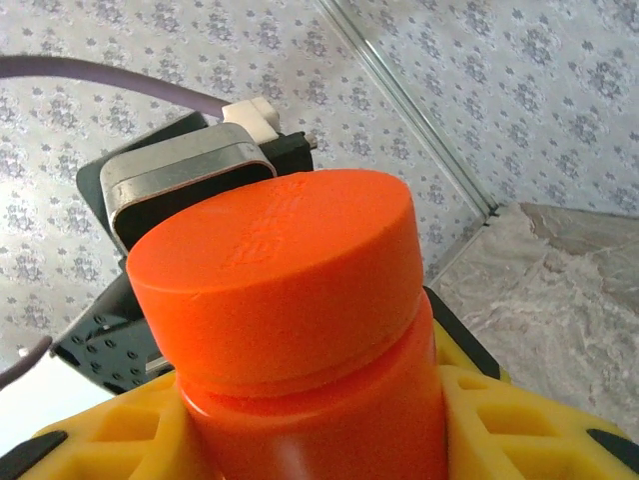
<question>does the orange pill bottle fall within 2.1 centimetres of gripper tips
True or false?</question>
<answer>False.</answer>
